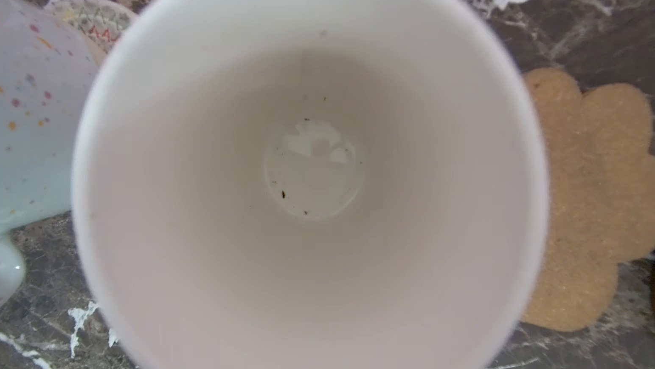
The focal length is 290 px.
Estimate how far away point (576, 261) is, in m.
0.148
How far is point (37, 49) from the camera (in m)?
0.095
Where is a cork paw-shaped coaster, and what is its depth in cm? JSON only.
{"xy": [614, 189], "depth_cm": 14.3}
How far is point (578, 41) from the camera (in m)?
0.142
